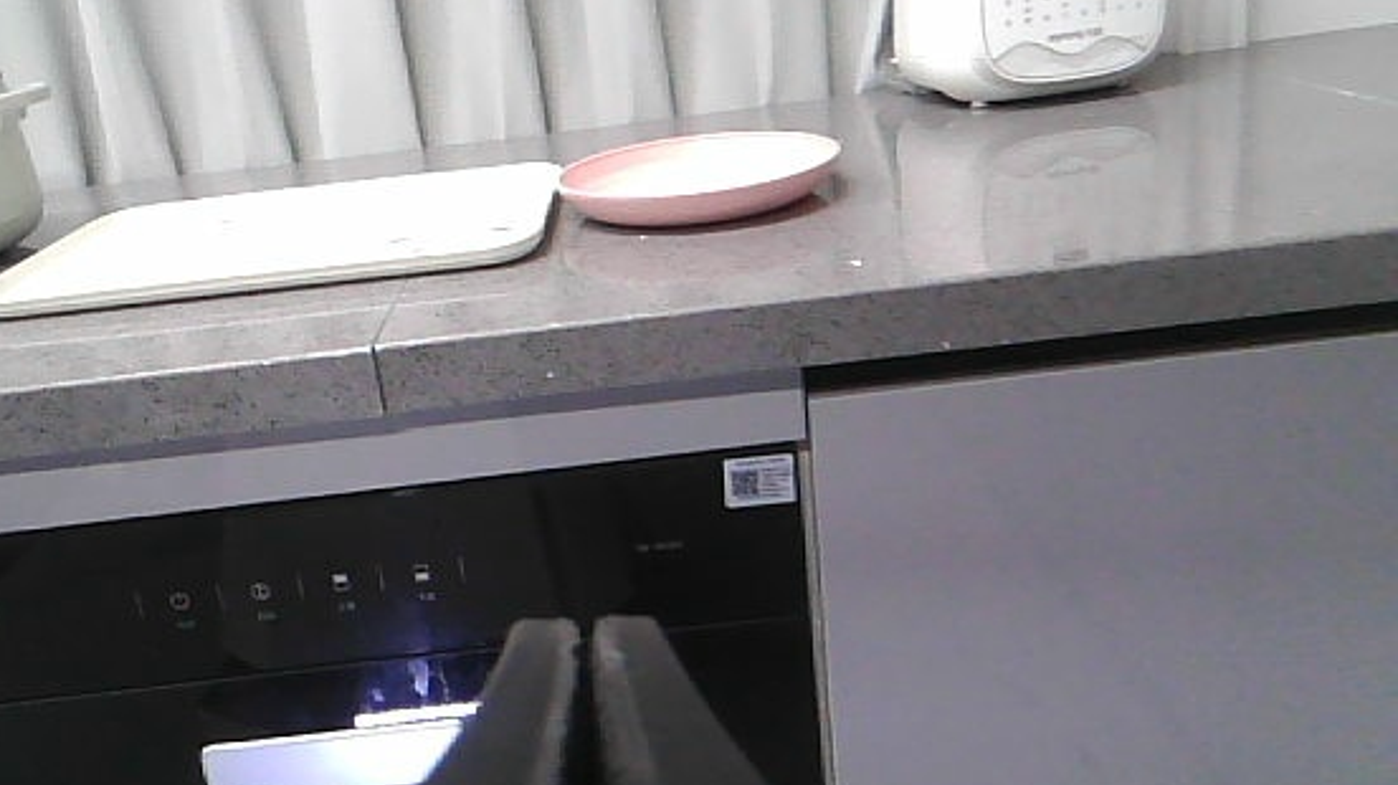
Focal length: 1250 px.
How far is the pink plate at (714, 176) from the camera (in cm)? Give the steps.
Physical size ≈ 18.0 cm
Endpoints: (561, 194), (832, 164)
Size in pixels = √((832 − 561)² + (194 − 164)²) = 273 px
Depth = focal length × physical size ÷ size in pixels = 1250 × 18.0 ÷ 273 = 82.4 cm
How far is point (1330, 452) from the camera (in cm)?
69.1
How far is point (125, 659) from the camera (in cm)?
75.2
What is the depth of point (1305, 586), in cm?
72.4
